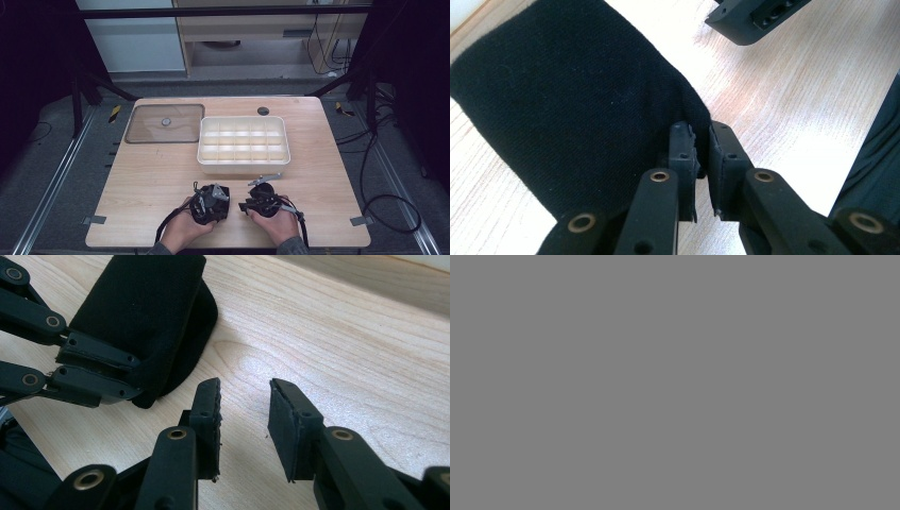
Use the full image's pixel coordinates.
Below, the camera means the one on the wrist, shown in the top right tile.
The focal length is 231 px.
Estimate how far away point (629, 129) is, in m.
0.090
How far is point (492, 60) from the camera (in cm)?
8.6
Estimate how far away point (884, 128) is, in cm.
20.1
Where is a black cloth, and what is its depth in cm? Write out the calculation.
Location: (572, 106)
Endpoints: (514, 169), (654, 49)
Apparent size = √((654 − 514)² + (169 − 49)²) = 184 px
True size ≈ 7.1 cm
Depth = focal length × true size ÷ apparent size = 231 × 7.1 ÷ 184 = 8.9 cm
